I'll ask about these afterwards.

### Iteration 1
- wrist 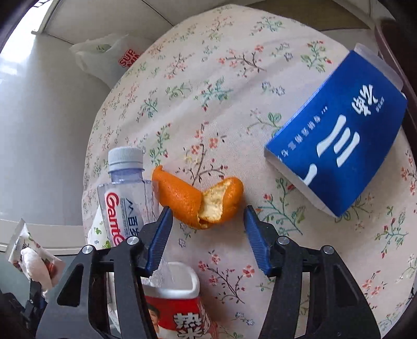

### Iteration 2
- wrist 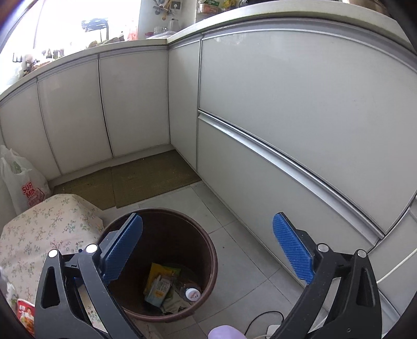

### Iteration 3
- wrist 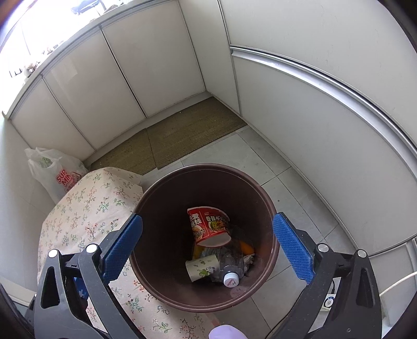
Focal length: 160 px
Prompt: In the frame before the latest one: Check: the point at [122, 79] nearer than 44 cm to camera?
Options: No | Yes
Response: No

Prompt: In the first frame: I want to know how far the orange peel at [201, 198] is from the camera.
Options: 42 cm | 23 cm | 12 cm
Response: 12 cm

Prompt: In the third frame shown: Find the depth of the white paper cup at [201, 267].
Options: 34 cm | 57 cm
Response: 34 cm

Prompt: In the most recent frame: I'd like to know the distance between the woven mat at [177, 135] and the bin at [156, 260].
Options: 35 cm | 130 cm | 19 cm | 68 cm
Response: 68 cm

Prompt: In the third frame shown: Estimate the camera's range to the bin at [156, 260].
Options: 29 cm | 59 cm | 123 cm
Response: 29 cm

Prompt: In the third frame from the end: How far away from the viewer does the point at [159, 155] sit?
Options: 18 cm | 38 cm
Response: 18 cm

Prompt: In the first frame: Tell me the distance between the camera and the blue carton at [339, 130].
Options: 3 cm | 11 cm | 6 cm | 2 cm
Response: 6 cm

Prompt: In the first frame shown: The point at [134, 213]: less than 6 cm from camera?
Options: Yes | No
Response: No

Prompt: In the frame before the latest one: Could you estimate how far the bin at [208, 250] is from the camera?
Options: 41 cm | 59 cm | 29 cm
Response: 29 cm

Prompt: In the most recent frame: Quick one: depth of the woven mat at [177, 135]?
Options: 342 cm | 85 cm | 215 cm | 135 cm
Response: 85 cm

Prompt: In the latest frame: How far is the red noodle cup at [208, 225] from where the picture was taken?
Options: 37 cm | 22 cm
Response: 37 cm

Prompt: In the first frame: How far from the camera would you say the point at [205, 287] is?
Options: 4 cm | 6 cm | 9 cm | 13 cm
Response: 13 cm

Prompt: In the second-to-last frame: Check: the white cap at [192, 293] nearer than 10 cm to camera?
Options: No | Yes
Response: No

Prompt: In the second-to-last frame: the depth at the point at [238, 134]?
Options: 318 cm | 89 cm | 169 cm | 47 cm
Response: 47 cm

